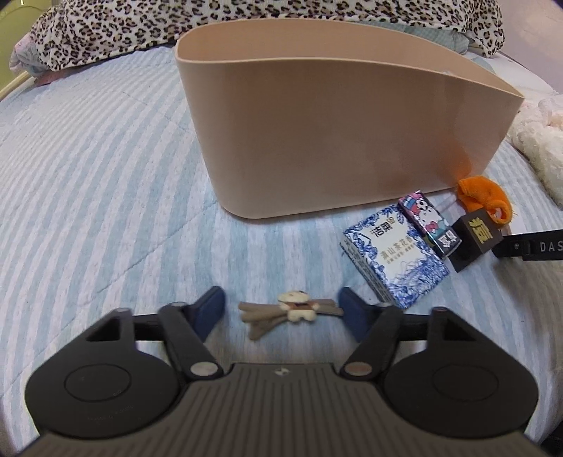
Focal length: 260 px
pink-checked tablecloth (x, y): pink-checked tablecloth not found
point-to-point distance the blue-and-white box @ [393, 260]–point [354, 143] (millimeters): 72
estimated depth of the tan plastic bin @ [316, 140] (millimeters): 133
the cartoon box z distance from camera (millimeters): 159
